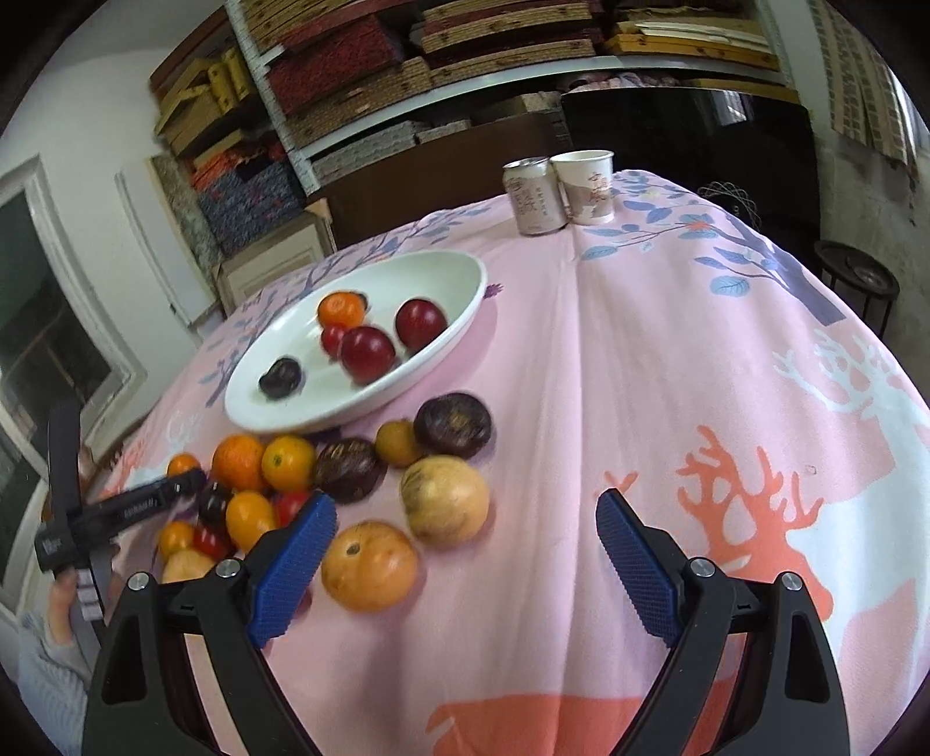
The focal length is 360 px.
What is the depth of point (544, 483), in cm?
15.7
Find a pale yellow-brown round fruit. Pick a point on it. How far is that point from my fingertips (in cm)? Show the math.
Where the fingertips would meet: at (470, 495), depth ≈ 12.9 cm
Pale yellow-brown round fruit: at (444, 499), depth ≈ 13.4 cm
Ahead = object depth − fingertip depth = 13.4 − 12.9 = 0.5 cm
Right of the fingertips ≈ -1.0 cm
Down from the fingertips ≈ 0.3 cm
Total distance = √(ahead² + right² + down²) = √(0.5² + (-1.0)² + 0.3²) = 1.2 cm
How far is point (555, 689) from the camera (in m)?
0.091
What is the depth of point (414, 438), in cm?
18.5
